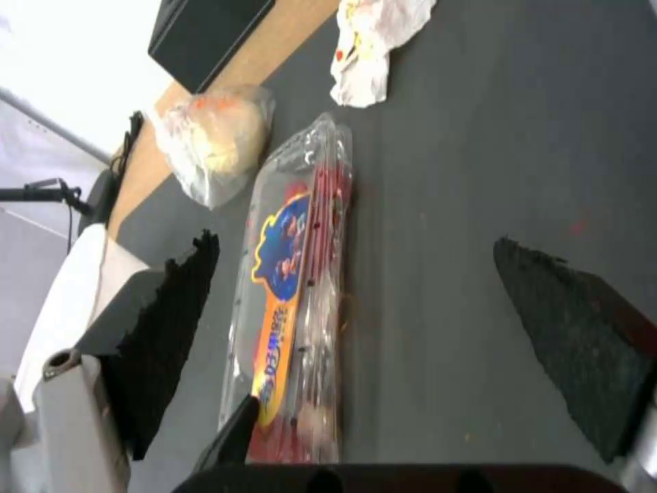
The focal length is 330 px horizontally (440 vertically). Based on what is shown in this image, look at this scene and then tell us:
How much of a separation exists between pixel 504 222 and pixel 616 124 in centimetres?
6.4

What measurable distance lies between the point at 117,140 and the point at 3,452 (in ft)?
3.378

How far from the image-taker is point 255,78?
18.44 inches

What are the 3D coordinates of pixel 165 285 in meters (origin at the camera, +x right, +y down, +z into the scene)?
(-0.046, 0.008, 0.092)

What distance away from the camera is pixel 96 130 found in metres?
0.882

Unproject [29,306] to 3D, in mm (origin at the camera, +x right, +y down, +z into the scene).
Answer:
(-874, 130, 948)

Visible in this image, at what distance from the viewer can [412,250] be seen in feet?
0.739

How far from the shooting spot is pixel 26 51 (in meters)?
0.722

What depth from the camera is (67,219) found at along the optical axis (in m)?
1.051

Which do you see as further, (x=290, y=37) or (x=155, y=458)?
(x=290, y=37)

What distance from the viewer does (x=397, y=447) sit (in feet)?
0.635

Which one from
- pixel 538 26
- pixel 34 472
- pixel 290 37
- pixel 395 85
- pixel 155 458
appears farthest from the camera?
pixel 290 37

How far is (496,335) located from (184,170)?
31.7cm

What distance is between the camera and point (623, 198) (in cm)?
16.0

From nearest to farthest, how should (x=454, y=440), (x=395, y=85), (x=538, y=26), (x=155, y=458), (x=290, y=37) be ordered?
1. (x=454, y=440)
2. (x=538, y=26)
3. (x=395, y=85)
4. (x=155, y=458)
5. (x=290, y=37)

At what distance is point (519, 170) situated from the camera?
0.196 metres

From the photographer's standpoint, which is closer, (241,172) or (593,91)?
(593,91)

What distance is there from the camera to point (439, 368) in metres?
0.192

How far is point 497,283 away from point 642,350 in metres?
0.119

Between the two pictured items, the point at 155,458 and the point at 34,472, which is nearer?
the point at 34,472

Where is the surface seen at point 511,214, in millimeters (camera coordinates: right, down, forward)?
(104, -14, 191)

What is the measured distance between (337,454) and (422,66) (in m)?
0.228

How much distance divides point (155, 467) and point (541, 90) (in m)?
0.421
